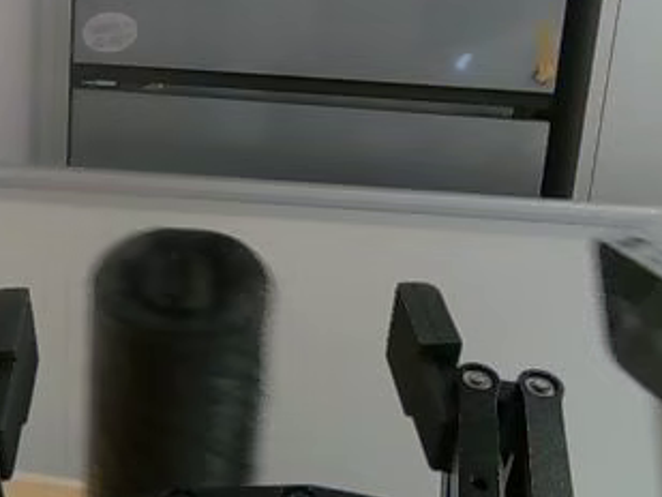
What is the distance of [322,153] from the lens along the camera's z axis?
1.040 meters

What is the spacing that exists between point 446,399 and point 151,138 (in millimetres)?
908

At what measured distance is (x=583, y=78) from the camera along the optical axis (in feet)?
3.385

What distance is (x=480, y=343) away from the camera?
0.846 m

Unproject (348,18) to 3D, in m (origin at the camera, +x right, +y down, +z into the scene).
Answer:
(0.018, -0.273, 1.011)

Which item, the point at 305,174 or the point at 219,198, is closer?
the point at 219,198

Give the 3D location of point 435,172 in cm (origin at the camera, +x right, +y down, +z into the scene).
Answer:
(12.5, -9.3, 106.0)

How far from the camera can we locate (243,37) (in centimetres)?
100.2

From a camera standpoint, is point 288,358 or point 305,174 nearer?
point 288,358

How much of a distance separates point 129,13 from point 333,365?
483 mm

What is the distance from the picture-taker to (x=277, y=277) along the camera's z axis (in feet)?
2.681

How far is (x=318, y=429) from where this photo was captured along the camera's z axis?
84.9 centimetres

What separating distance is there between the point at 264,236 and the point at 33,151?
369mm

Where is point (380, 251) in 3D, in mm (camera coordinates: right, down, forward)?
(44, 3, 821)

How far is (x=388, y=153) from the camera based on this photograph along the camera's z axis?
1.049 m

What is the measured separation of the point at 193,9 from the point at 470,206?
41.5cm

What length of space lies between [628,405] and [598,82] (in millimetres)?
377

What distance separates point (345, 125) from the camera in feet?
3.398

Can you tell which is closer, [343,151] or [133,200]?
[133,200]

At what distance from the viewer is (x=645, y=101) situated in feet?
3.386

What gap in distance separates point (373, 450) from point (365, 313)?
0.462 feet
